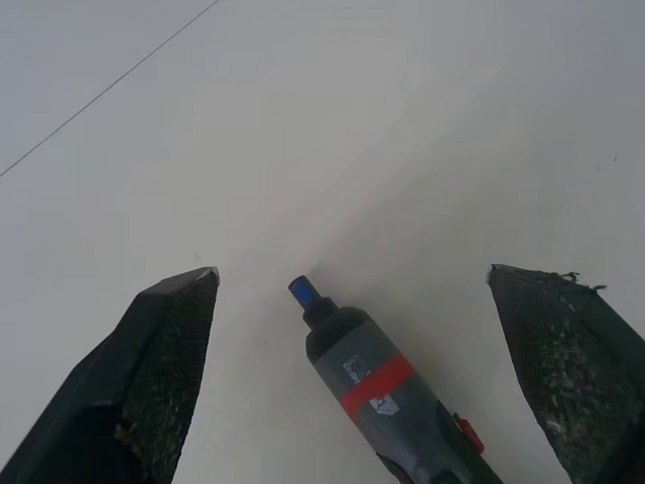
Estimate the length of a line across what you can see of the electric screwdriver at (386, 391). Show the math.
Actual size ≈ 3.1 cm
Edges: (354, 422), (412, 368)
Size in the image = √((412 - 354)² + (422 - 368)²) = 79 px
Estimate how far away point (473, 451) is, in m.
0.143
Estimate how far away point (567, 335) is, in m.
0.070
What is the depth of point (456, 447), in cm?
14.0
